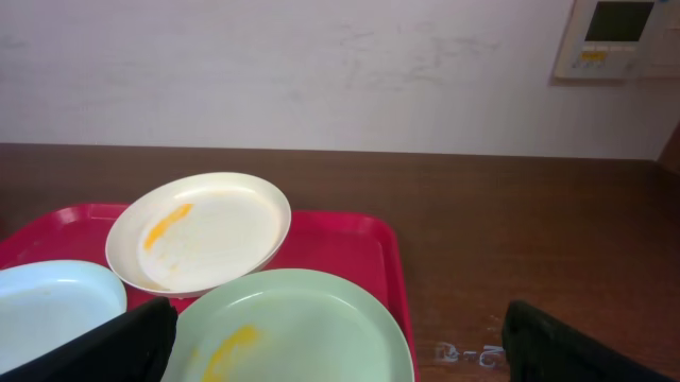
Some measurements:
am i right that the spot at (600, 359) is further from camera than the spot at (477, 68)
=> no
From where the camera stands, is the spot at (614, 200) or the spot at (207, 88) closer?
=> the spot at (614, 200)
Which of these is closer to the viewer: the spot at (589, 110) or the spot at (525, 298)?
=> the spot at (525, 298)
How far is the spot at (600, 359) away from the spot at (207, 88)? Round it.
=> around 62 centimeters
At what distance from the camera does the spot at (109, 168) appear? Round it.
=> around 55 centimeters
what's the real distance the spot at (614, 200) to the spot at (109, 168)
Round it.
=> around 77 centimeters
